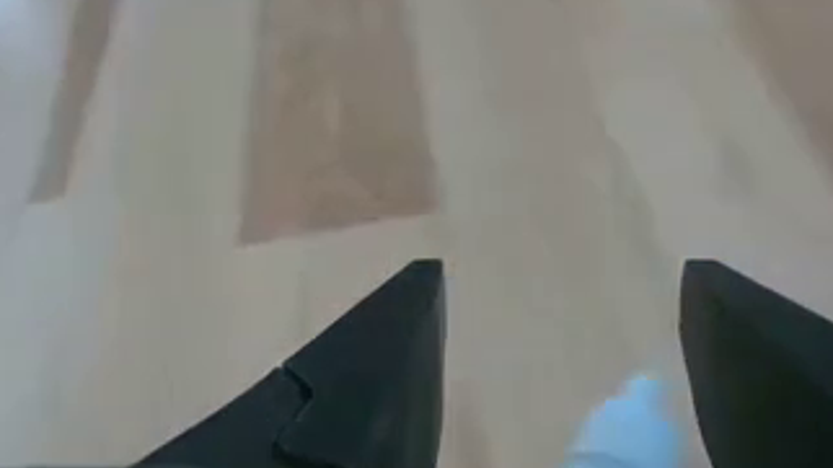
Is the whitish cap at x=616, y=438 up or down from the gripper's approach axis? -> down
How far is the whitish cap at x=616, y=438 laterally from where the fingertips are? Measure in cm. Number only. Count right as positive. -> 1.1
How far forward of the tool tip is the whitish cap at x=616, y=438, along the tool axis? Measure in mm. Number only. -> 12
